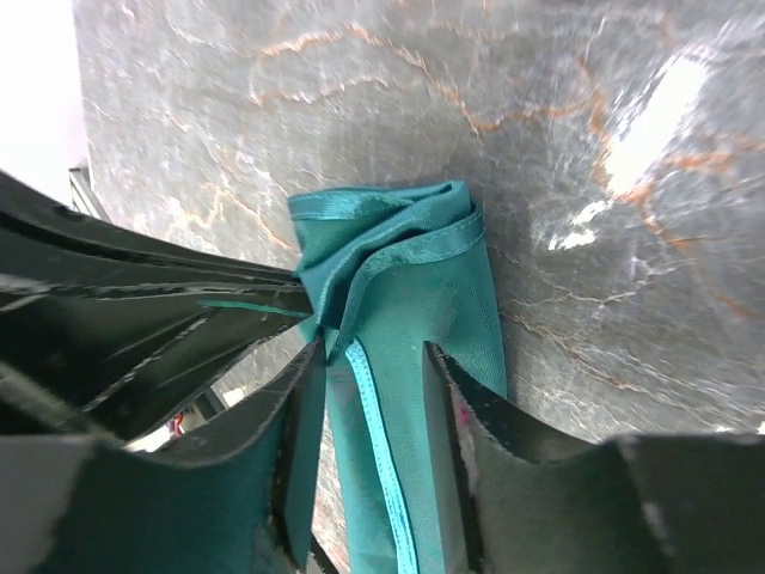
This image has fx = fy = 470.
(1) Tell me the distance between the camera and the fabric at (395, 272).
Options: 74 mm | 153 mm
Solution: 153 mm
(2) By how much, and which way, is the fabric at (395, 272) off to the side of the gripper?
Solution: 7 mm right
